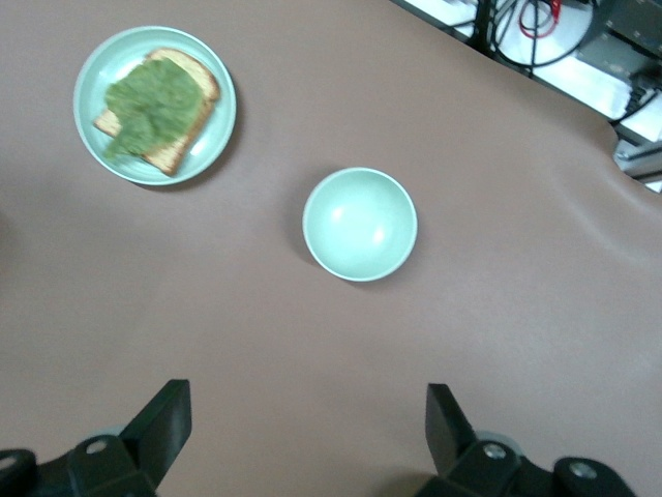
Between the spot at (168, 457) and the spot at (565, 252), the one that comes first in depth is the spot at (168, 457).
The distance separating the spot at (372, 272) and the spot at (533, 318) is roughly 23.8 centimetres.
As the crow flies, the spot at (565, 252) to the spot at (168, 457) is 55.8 centimetres.
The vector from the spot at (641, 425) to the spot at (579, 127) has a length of 41.5 centimetres.
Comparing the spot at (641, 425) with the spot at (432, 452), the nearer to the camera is the spot at (432, 452).
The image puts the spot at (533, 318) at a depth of 54.1 centimetres.
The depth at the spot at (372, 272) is 48.7 centimetres.
